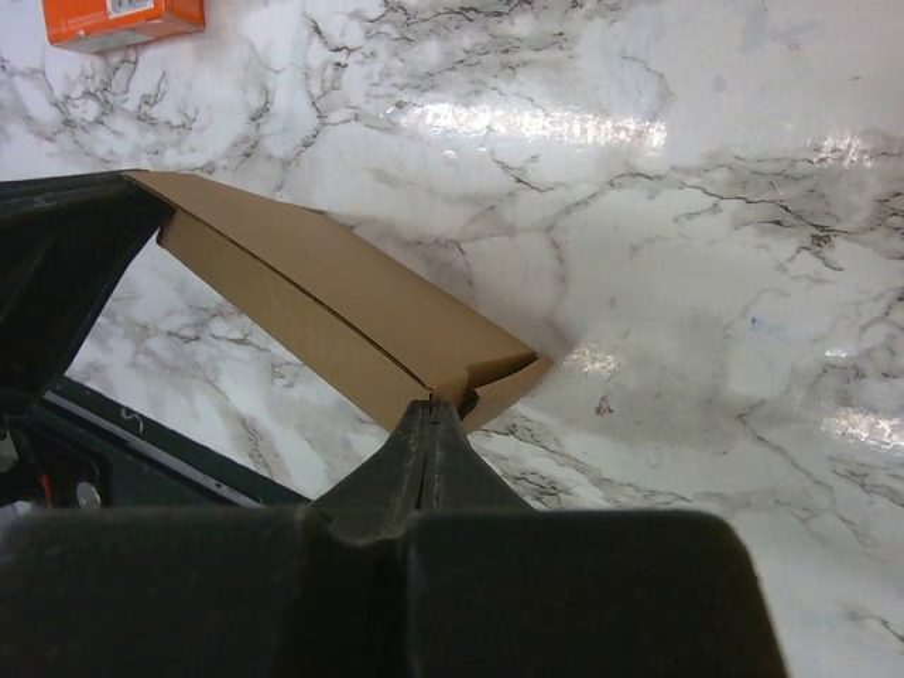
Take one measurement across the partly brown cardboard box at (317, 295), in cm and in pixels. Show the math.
Real span ≈ 14.7 cm
Opposite edges: (127, 172), (498, 413)
Apparent span = √((498 - 127)² + (413 - 172)²) = 442 px
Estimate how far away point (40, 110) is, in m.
0.364
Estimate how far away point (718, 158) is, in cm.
18.9
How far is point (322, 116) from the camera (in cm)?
26.1
